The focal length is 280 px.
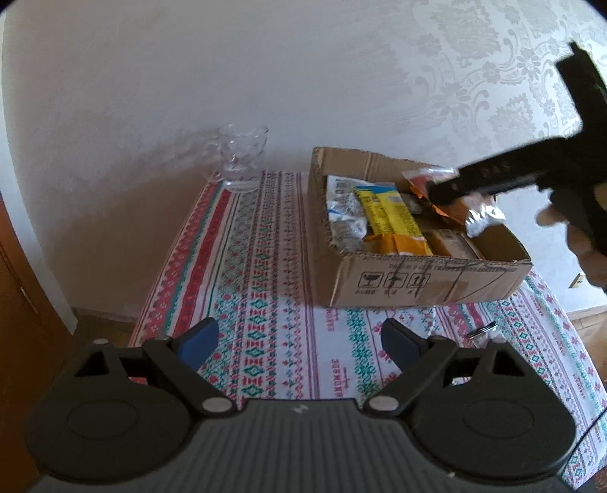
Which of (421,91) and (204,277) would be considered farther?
(421,91)

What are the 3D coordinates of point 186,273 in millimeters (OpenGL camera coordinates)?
(-121, -21, -283)

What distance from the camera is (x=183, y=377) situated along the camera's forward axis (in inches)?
2.66

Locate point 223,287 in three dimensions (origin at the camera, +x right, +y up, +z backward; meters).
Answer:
(-0.076, -0.033, -0.273)

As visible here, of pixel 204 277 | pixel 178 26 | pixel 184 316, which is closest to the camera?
pixel 184 316

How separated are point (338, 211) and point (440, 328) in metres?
0.19

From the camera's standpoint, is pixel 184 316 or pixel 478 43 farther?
pixel 478 43

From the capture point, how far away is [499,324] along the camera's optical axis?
267 mm

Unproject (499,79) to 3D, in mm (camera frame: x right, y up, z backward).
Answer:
(388, 343, -367)

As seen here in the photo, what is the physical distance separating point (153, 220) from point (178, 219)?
0.06 metres

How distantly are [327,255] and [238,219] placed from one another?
7.21 inches

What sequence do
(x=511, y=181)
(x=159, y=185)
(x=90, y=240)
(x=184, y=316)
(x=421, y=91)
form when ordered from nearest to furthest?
(x=511, y=181), (x=184, y=316), (x=421, y=91), (x=159, y=185), (x=90, y=240)

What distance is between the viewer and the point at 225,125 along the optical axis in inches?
16.05

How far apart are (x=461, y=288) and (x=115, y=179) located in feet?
2.00

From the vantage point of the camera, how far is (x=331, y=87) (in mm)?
402

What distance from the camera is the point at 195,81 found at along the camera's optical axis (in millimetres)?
378

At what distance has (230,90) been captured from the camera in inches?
15.52

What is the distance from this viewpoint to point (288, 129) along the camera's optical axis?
0.45 metres

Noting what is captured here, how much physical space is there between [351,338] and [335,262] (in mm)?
73

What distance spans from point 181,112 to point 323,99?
0.24 m

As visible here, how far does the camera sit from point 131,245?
0.57 meters

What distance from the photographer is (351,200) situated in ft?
1.24

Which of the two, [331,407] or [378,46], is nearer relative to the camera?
[331,407]
